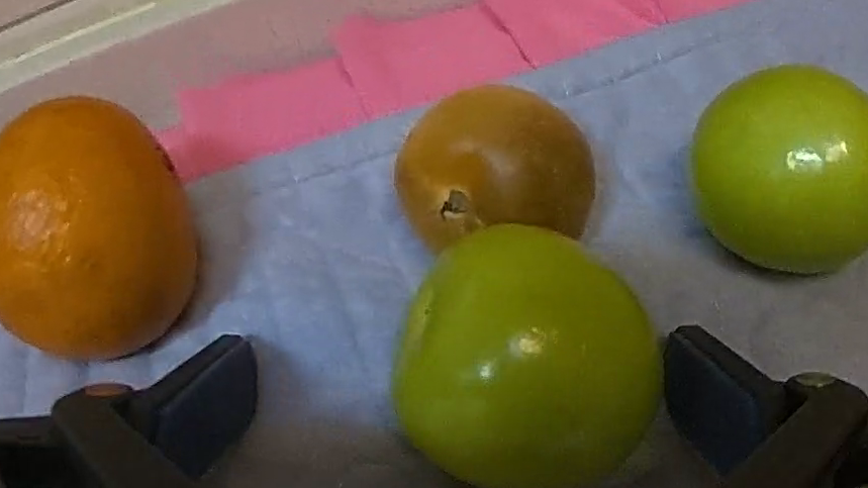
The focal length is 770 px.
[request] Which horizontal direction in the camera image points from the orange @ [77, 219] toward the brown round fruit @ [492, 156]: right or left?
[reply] right
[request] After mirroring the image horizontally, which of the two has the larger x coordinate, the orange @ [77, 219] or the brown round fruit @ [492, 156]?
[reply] the orange
